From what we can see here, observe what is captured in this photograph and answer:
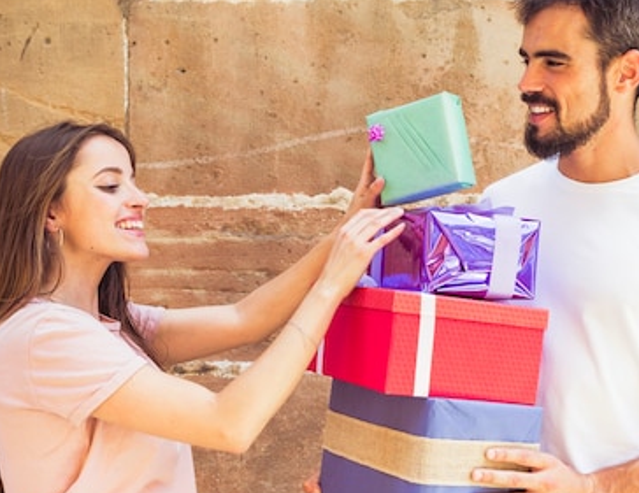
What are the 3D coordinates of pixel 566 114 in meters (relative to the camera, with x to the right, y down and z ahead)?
(0.46, -0.24, 1.99)

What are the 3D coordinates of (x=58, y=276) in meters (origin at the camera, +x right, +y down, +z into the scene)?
(-0.47, 0.05, 1.96)

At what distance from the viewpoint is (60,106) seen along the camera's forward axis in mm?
3001

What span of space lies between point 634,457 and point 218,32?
1.70 metres

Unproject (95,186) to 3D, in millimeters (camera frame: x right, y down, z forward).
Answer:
(-409, -109, 1975)

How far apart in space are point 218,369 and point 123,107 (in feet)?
2.53

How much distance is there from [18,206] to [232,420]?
0.58m

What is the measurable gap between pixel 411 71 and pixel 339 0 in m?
0.28

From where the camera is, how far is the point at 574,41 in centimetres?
199

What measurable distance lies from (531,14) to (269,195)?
1092 mm

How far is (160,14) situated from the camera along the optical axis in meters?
2.99

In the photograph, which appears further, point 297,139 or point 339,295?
point 297,139

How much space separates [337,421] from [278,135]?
121 cm

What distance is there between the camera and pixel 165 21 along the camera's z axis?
9.81 feet

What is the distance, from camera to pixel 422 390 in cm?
171

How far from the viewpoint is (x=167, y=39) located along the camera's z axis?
9.81 ft

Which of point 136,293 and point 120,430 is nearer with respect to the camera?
point 120,430

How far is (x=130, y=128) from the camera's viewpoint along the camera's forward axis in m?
2.99

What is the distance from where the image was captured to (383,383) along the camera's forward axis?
5.63 ft

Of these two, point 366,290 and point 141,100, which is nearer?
point 366,290

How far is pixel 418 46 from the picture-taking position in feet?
9.75
